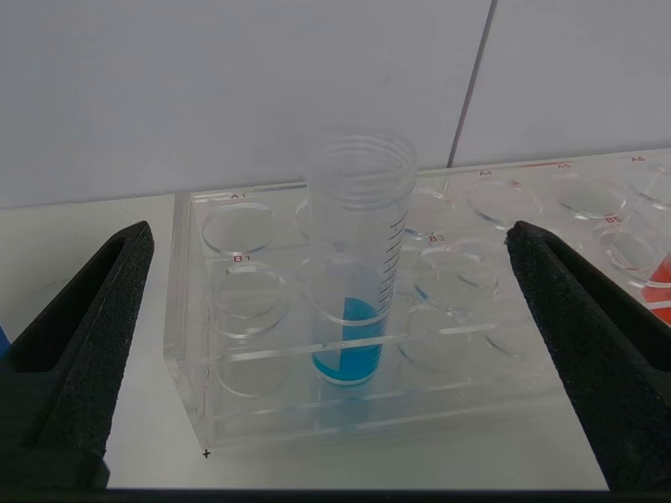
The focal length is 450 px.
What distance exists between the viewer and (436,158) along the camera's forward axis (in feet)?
1.068

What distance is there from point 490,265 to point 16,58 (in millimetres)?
270

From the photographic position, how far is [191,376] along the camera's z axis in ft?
0.575

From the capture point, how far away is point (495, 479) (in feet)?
0.649

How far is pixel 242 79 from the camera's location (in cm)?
25.3

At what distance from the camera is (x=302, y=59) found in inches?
9.95

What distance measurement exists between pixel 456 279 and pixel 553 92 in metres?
0.160

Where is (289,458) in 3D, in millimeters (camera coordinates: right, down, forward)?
(-21, 92, 199)

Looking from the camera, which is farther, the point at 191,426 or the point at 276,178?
the point at 276,178

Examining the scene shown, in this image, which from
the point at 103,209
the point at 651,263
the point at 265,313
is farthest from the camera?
the point at 103,209

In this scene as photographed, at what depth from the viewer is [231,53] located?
241 mm

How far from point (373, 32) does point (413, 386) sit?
7.44 inches

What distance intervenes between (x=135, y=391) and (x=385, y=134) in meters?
0.216

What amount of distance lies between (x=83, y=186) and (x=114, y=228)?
36 mm

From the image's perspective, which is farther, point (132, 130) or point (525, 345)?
point (132, 130)

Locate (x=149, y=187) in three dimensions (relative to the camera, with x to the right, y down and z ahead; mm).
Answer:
(-126, -43, 294)

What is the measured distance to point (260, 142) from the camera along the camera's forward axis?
0.287 meters

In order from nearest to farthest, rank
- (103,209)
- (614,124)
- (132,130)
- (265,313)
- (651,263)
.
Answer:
(265,313) < (651,263) < (132,130) < (103,209) < (614,124)

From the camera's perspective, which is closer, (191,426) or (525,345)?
(191,426)

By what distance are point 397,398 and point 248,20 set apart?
0.675ft

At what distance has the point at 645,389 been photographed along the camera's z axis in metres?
0.076

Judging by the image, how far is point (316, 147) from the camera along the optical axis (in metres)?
0.298

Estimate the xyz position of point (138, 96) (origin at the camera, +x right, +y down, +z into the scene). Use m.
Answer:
(-0.113, -0.089, 0.246)
